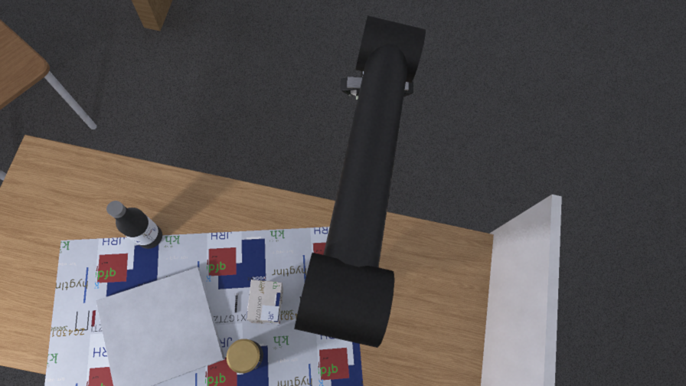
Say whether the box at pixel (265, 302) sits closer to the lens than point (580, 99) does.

yes

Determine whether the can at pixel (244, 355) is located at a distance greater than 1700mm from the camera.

no

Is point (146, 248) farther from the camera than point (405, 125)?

no

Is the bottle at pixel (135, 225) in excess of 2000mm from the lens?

no

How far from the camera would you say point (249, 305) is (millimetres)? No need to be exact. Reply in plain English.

976mm from the camera.

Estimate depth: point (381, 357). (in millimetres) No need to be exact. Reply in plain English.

I'd estimate 1091mm.

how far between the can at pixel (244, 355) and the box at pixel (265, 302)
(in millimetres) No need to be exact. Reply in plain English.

Estimated: 111mm.

